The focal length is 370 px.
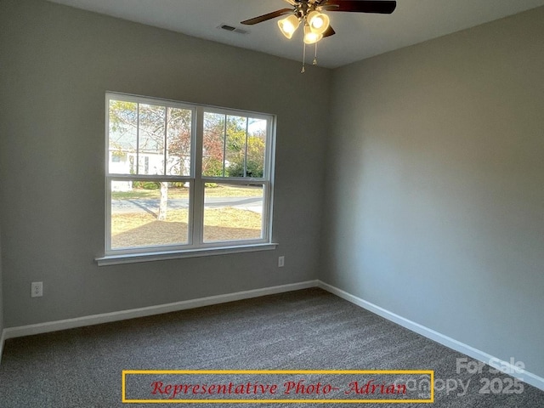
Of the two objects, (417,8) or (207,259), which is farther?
(207,259)

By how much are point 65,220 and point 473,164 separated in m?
3.26

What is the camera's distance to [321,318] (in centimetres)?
348

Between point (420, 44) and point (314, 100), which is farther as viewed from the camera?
point (314, 100)

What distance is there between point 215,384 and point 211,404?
20 centimetres

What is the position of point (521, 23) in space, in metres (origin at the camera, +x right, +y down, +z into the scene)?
(1.74, -1.26, 2.57)

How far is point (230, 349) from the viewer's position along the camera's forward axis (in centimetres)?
280

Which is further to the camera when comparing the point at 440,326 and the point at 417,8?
the point at 440,326

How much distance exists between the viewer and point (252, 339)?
299 cm

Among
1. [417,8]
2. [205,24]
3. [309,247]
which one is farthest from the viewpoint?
[309,247]

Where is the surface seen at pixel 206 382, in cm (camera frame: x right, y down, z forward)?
(-43, 115, 238)

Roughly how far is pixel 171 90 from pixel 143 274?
1.68m

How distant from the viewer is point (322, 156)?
14.0 feet

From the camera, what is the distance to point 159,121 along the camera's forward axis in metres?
3.33

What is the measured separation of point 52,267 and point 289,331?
2008mm

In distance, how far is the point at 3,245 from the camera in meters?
2.73

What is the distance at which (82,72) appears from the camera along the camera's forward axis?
2906mm

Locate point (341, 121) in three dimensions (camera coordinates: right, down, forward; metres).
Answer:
(0.77, -0.92, 4.08)

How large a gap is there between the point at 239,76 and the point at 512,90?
7.62 ft

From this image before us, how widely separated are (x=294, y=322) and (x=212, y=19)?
2.69 m

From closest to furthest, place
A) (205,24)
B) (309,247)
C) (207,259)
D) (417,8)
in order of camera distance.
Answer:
(417,8), (205,24), (207,259), (309,247)

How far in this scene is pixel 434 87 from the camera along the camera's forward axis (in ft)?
10.3

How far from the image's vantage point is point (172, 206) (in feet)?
11.4
